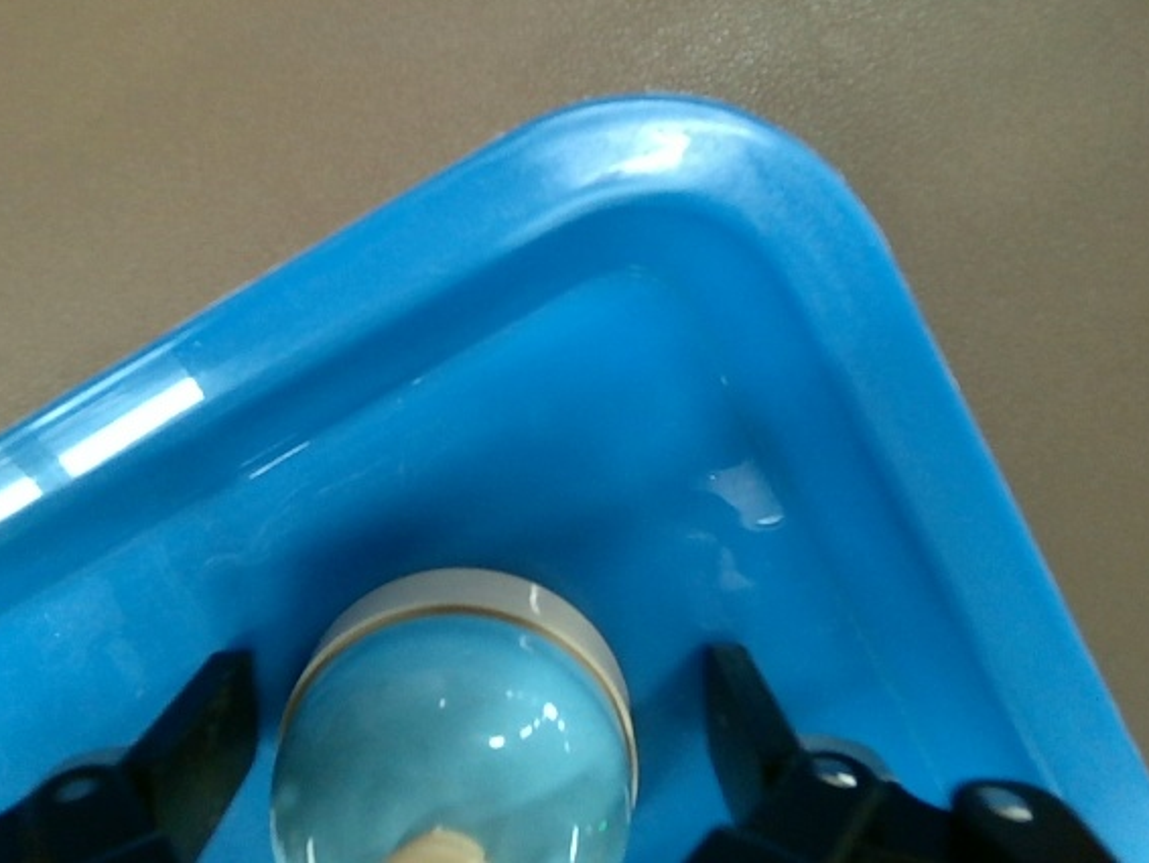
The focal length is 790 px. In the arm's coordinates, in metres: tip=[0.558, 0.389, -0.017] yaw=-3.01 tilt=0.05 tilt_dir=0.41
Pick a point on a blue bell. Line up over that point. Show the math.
Blue bell: at (457, 754)
Where the gripper would land: (480, 664)
Error right in the picture ≈ 0.002 m
Error up in the picture ≈ 0.012 m (as if seen from straight overhead; perspective puts the point's pixel below the landing spot)
Picture right, in the arm's axes = (cos(yaw), sin(yaw)) = (cos(-3.01), sin(-3.01)) = (-0.991, -0.131)
Picture up, in the arm's axes = (-sin(yaw), cos(yaw)) = (0.131, -0.991)
Move = error right * picture right + error up * picture up = 0.002 * (-0.991, -0.131) + 0.012 * (0.131, -0.991) = (0.000, -0.012) m
Target = tip + move = (0.558, 0.389) + (0.000, -0.012) = (0.558, 0.377) m
Distance to move = sqrt(0.000^2 + (-0.012)^2) = 0.012 m
Lined up already (within 0.02 m)? 0.012 < 0.02, so yes
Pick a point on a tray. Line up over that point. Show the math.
Tray: at (731, 236)
Where the gripper would land: (480, 664)
Error right in the picture ≈ 0.042 m
Error up in the picture ≈ 0.085 m
Picture right, in the arm's axes = (cos(yaw), sin(yaw)) = (cos(-3.01), sin(-3.01)) = (-0.991, -0.131)
Picture up, in the arm's axes = (-sin(yaw), cos(yaw)) = (0.131, -0.991)
Move = error right * picture right + error up * picture up = 0.042 * (-0.991, -0.131) + 0.085 * (0.131, -0.991) = (-0.030, -0.090) m
Target = tip + move = (0.558, 0.389) + (-0.030, -0.090) = (0.528, 0.299) m
Distance to move = sqrt((-0.030)^2 + (-0.090)^2) = 0.095 m
Lined up already (within 0.02 m)? 0.095 >= 0.02, so no
